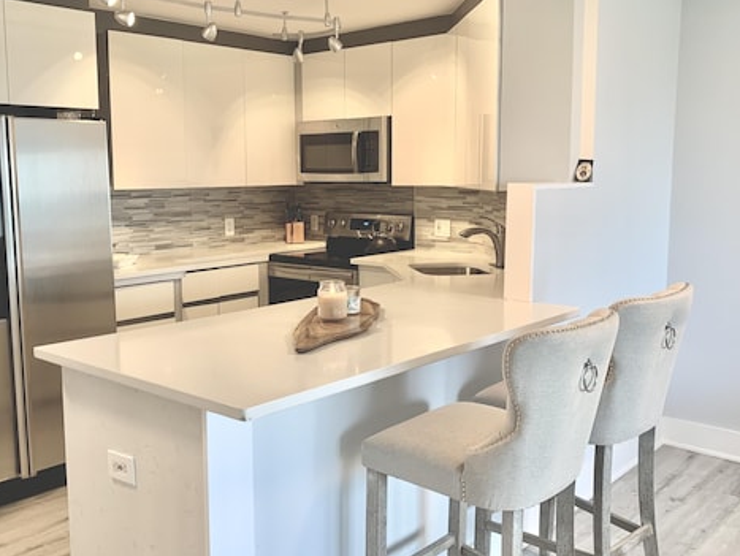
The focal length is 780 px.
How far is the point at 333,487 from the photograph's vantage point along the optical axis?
2220 mm

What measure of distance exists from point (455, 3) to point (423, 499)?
2619mm

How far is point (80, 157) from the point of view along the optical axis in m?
3.37

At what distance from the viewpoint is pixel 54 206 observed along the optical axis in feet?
10.8

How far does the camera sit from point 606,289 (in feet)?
11.1

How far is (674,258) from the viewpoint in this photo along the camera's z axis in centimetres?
397

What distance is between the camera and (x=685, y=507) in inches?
133

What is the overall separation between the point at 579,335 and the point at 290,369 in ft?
2.26

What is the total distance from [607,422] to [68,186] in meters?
2.40

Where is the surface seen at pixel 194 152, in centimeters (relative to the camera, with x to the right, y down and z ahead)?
(-101, -72, 440)

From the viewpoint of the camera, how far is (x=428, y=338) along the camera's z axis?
2.28 metres

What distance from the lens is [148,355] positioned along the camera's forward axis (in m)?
2.06

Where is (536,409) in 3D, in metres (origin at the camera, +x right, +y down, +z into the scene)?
(0.38, 0.30, 1.79)

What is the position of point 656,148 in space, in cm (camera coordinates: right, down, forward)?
(134, -61, 373)

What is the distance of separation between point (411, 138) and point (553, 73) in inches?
54.4

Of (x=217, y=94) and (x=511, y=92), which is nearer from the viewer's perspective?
(x=511, y=92)

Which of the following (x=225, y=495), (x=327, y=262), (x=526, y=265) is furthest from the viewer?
(x=327, y=262)

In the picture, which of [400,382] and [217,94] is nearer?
[400,382]

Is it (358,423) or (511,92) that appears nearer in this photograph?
(358,423)

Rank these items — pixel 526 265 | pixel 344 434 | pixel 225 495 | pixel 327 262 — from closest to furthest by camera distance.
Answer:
1. pixel 225 495
2. pixel 344 434
3. pixel 526 265
4. pixel 327 262

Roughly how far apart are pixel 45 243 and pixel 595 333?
7.90 ft

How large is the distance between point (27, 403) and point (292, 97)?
2.61m

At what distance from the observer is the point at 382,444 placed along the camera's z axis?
6.75ft
